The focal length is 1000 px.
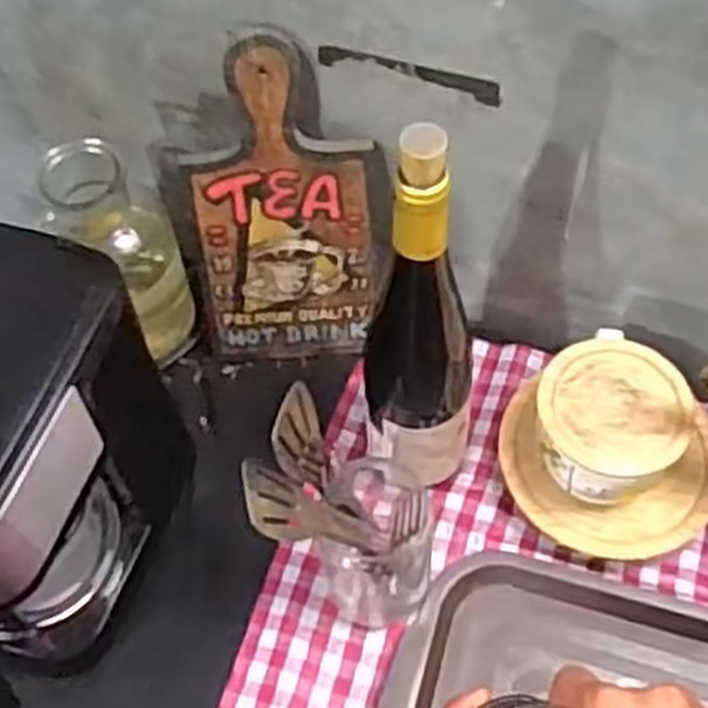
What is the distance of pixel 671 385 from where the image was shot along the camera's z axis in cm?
68.1

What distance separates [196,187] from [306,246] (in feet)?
0.32

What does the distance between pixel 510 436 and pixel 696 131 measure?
0.27m

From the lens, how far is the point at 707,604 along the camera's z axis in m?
0.72

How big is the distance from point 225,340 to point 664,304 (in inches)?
13.48

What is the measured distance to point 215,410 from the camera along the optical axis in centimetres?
81.5

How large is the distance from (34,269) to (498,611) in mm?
399

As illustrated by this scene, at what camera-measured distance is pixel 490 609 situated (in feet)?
2.40

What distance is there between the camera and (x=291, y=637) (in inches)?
28.40

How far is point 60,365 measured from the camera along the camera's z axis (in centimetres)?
55.4

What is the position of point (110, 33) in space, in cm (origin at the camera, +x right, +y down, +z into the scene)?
(-18.1, -23.9, 71.3)

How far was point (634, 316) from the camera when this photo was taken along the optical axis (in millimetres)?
769

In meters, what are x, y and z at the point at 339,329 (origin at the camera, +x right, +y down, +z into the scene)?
(-0.013, -0.023, 0.812)

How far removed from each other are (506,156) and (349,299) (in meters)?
0.18

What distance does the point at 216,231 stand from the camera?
0.74 meters

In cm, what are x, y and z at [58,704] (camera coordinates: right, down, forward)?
(-20.3, 23.7, 70.5)

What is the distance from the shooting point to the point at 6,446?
0.52 meters
